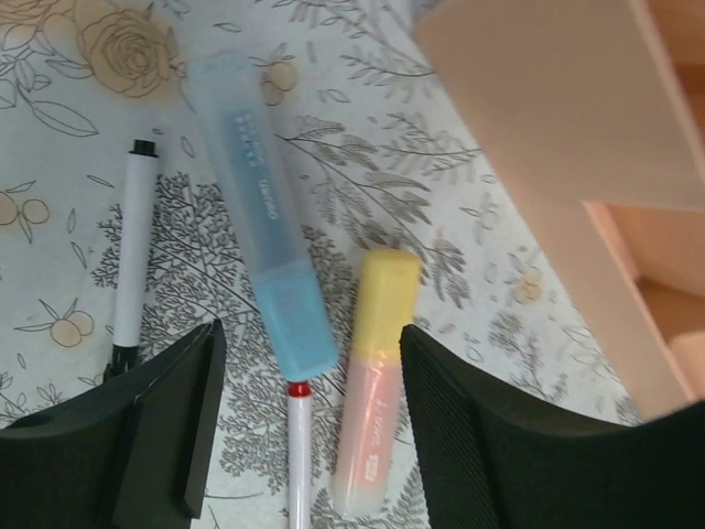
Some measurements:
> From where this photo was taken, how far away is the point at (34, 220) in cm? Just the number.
15.2
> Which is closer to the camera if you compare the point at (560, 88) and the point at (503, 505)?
point at (503, 505)
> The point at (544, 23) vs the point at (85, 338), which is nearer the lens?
point at (544, 23)
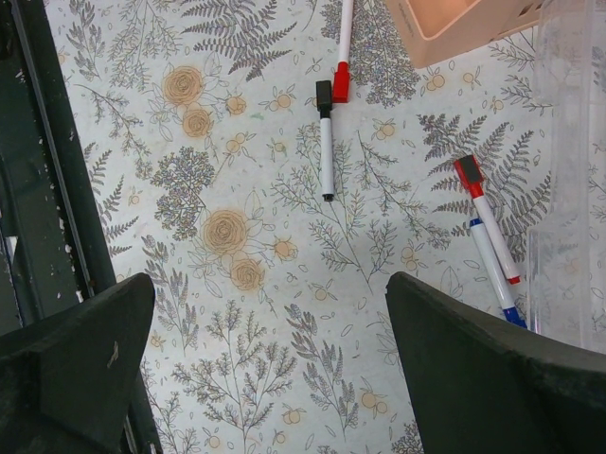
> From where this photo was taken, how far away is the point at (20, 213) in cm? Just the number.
37.2
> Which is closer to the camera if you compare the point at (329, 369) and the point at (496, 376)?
point at (496, 376)
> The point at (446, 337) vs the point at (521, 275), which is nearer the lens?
point at (446, 337)
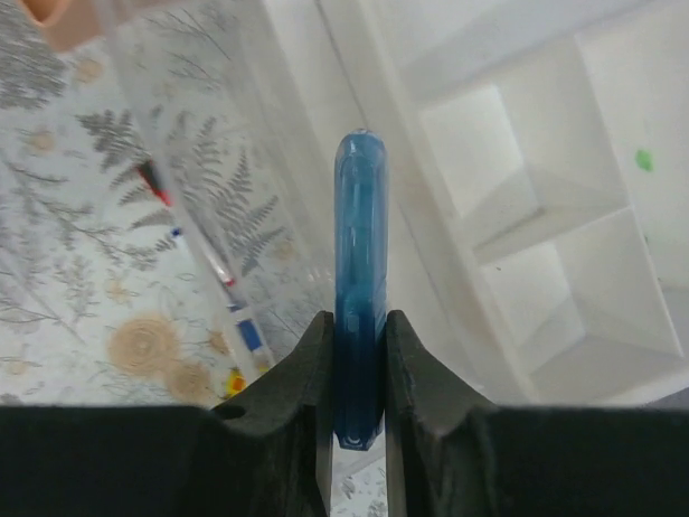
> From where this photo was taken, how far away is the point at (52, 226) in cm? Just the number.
32.9
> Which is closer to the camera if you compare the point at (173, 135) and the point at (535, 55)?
point at (535, 55)
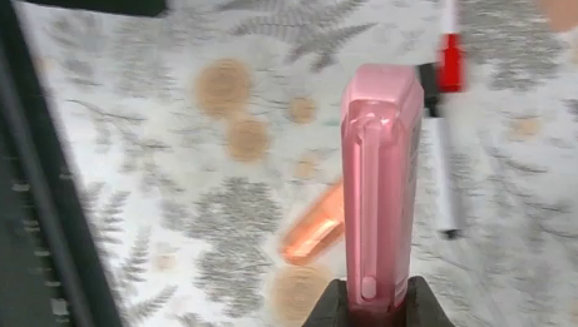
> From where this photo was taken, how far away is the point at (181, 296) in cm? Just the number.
34.0
